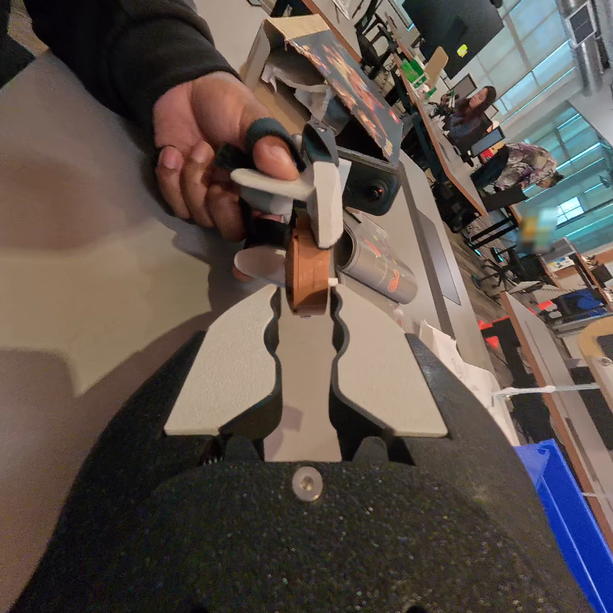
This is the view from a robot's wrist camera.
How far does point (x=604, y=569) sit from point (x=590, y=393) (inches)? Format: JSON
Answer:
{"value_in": 92.6}
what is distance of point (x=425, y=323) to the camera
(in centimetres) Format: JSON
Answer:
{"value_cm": 38.9}
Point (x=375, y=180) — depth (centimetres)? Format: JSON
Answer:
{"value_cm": 23.1}
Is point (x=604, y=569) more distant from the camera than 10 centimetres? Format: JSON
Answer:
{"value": true}
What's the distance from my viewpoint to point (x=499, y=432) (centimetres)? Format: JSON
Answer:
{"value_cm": 6.3}
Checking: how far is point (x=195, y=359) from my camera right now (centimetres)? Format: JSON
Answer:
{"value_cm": 8.2}
